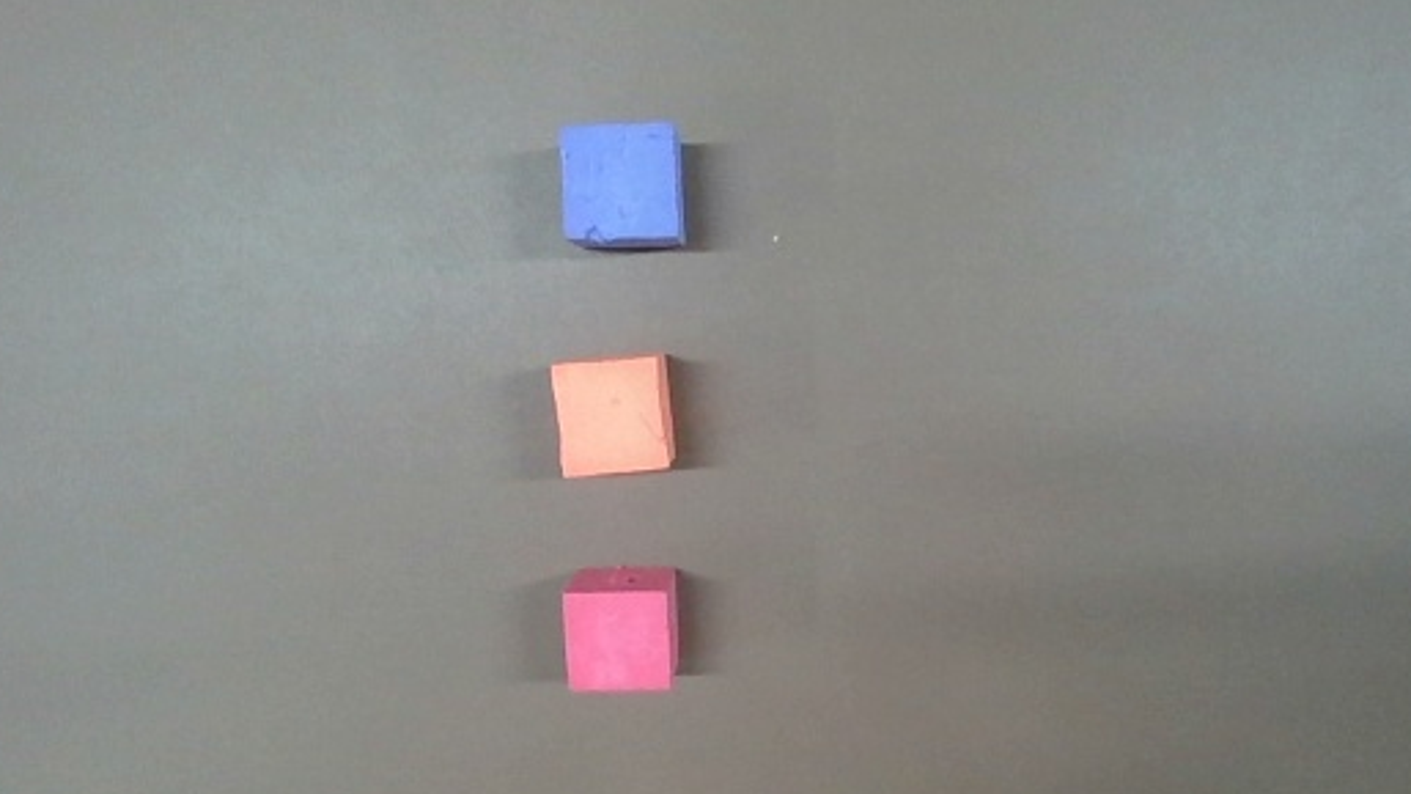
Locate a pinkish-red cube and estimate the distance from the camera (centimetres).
(619, 633), 61 cm

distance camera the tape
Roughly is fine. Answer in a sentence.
I can't see the tape here.

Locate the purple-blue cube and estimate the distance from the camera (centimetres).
(624, 188), 56 cm

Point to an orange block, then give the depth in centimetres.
(610, 416), 58 cm

